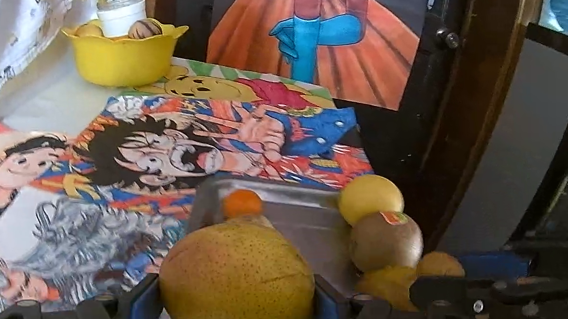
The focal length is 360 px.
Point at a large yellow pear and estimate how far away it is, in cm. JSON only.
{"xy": [237, 287], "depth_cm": 11.2}
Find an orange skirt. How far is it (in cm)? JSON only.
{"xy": [368, 72], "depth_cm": 94.2}
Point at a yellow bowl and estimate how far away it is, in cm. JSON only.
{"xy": [122, 61], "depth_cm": 51.3}
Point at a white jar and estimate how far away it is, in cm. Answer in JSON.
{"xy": [119, 13], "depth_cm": 49.3}
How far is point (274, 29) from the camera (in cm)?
87.8
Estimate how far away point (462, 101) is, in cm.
84.7
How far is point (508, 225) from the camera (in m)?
0.63
